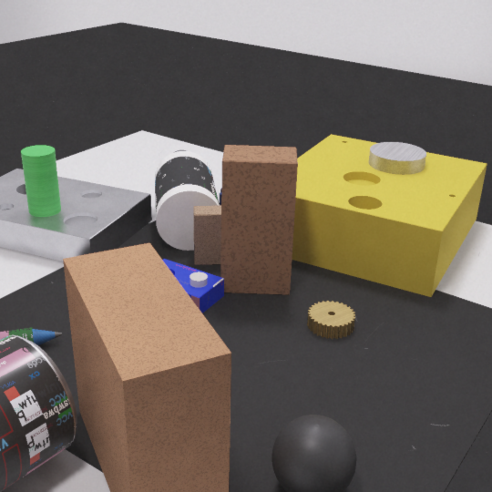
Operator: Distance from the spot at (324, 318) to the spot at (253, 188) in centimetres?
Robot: roughly 11.4 centimeters
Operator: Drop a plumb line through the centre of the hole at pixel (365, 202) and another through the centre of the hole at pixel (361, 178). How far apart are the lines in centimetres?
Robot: roughly 5.6 centimeters
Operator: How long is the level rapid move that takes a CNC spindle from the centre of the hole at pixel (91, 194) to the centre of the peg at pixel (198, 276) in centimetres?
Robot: roughly 18.6 centimeters
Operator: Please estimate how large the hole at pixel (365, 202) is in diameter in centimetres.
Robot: roughly 2.9 centimeters
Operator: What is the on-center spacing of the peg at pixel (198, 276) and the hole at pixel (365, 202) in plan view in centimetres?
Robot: roughly 15.6 centimeters
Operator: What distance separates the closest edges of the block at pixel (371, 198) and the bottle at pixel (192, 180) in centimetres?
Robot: roughly 3.0 centimeters
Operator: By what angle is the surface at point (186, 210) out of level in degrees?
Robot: roughly 90°
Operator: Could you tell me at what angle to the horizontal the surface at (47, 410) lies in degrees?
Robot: roughly 66°
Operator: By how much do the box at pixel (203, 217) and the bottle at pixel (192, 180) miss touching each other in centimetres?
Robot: roughly 1.0 centimeters
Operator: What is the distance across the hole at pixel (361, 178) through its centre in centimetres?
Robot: roughly 3.5 centimeters
